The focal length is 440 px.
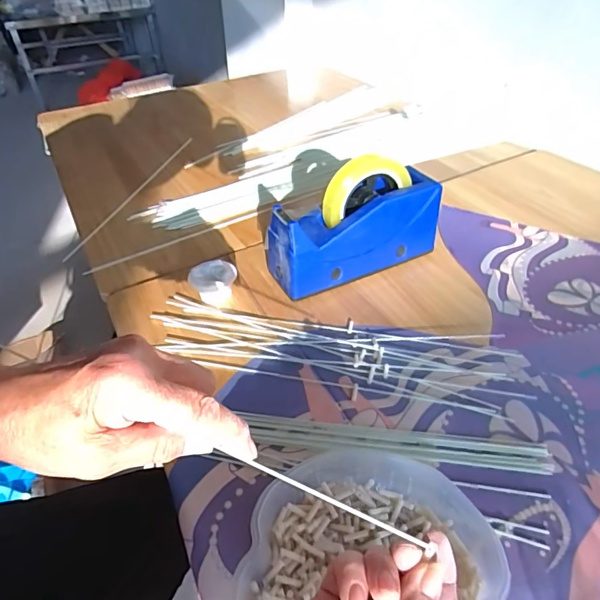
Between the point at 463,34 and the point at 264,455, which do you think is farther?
the point at 463,34

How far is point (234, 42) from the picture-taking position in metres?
1.559

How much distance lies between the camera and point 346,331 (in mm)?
468

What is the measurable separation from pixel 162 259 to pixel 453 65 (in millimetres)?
713

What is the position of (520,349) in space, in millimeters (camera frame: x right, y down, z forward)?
(222, 50, 442)

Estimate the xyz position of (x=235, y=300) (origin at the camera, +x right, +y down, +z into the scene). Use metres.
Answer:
(-0.076, 0.000, 0.512)

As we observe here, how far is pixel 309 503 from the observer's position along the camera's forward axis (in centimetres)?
32.1

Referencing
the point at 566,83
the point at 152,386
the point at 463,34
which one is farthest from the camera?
the point at 463,34

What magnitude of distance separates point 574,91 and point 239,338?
2.445ft

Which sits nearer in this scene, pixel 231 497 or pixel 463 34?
pixel 231 497

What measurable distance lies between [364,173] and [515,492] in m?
0.327

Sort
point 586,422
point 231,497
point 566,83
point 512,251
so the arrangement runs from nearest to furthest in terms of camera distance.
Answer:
1. point 231,497
2. point 586,422
3. point 512,251
4. point 566,83

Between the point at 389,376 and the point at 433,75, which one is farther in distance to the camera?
the point at 433,75

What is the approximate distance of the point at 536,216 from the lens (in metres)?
0.642

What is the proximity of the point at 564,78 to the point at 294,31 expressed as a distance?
83.6 centimetres

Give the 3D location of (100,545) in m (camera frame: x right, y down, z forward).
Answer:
(-0.185, 0.228, 0.407)

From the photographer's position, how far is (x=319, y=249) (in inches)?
18.87

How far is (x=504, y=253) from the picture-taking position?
0.561 meters

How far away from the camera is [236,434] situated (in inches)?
9.20

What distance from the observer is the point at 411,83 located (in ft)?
3.225

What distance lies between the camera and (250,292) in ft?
1.724

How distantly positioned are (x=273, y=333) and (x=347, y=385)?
0.099m

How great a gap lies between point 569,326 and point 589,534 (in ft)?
0.722
